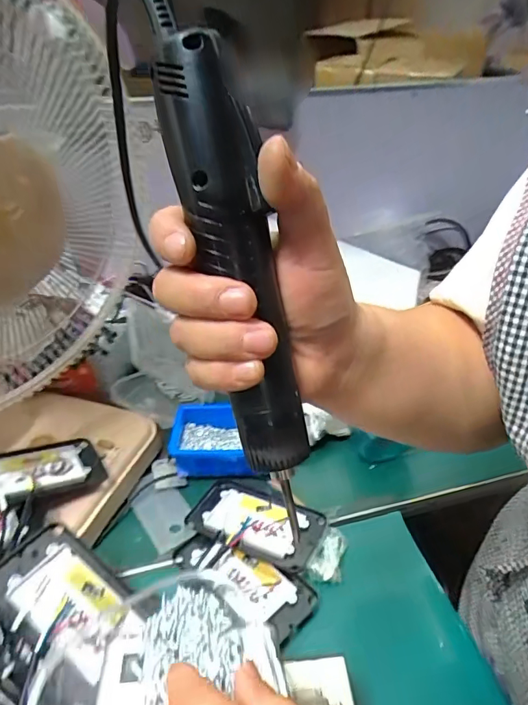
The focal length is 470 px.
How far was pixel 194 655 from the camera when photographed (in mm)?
316

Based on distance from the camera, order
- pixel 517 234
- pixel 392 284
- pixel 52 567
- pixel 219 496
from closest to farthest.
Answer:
1. pixel 517 234
2. pixel 52 567
3. pixel 219 496
4. pixel 392 284

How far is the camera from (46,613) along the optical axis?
40.6 centimetres

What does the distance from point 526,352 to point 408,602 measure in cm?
38.9

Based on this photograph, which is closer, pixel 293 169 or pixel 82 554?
pixel 293 169

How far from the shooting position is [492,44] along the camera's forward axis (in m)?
1.952

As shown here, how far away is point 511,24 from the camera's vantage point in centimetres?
197.2

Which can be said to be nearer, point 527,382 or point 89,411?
point 527,382

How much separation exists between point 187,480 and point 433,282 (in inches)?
28.19

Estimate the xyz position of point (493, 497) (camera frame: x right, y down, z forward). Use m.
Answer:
(0.337, 0.212, 0.684)

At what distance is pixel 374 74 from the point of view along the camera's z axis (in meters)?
1.250

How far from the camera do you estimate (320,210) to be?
0.654 feet

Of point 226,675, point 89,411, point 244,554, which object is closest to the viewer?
point 226,675

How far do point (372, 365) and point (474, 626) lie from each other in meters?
0.429

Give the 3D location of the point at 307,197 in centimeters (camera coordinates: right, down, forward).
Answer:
(1.8, -6.4, 19.3)

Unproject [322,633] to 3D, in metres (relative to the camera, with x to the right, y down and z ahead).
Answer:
(0.058, 0.283, 0.470)

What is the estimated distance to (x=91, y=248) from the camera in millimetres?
770

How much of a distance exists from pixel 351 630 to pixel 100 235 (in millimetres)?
643

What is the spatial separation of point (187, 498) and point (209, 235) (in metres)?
0.473

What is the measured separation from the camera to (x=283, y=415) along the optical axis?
8.64 inches

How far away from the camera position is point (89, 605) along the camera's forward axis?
0.423 meters

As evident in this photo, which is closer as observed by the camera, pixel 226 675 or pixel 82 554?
pixel 226 675

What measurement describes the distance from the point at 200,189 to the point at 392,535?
0.508m
